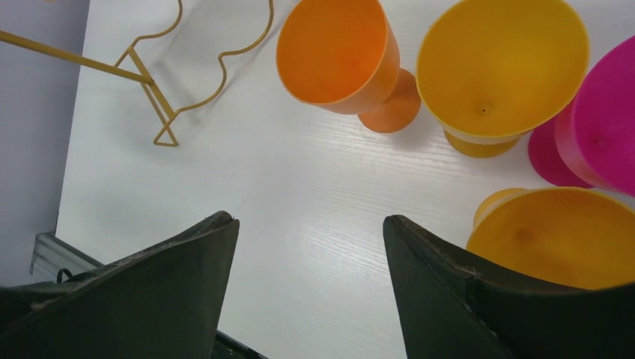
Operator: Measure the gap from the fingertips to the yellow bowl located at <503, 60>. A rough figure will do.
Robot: about 7 in
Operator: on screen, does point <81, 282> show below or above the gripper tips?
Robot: below
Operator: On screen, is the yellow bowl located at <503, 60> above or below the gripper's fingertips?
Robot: above
